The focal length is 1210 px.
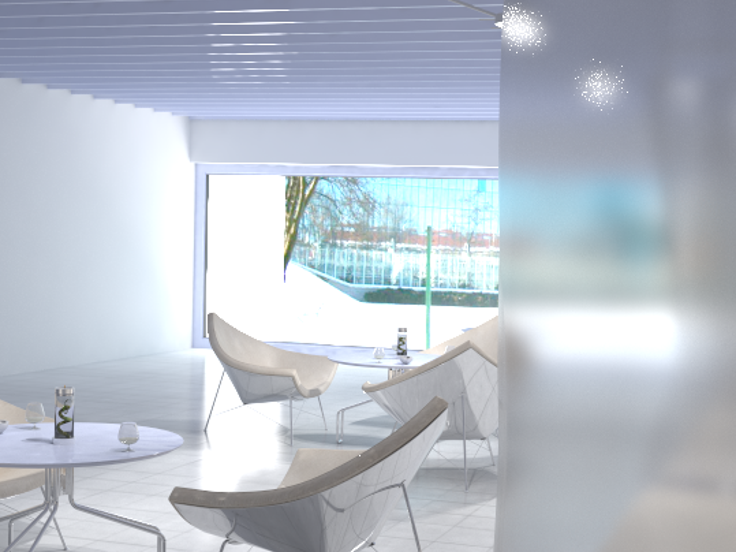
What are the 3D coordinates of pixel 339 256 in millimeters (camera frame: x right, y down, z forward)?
(-333, -233, 14517)

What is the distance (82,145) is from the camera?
1138 centimetres

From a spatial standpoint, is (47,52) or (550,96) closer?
(550,96)

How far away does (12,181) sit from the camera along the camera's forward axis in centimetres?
1047

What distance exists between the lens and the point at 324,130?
1263 cm

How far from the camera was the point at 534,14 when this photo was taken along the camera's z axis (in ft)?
7.31

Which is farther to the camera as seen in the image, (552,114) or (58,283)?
(58,283)

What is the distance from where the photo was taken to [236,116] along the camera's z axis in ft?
42.5

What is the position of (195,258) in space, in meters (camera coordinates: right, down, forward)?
(-1.85, -0.18, 13.35)

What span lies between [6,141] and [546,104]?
885cm

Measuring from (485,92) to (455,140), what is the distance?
232cm

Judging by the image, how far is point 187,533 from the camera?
5.08 meters

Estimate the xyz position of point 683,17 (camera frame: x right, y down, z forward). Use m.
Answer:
(0.57, -0.47, 2.16)

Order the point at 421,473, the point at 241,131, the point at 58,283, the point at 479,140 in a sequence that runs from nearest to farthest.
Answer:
the point at 421,473, the point at 58,283, the point at 479,140, the point at 241,131

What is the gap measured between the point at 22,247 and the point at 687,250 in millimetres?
9167

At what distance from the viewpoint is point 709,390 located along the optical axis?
6.96 feet

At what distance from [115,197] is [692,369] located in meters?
10.3

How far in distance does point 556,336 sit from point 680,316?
0.23 metres

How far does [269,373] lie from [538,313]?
502 cm

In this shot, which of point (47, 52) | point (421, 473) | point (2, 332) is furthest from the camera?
point (2, 332)

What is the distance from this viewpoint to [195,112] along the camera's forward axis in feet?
41.7

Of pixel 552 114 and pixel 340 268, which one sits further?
pixel 340 268

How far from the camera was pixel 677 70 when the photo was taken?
7.09 ft
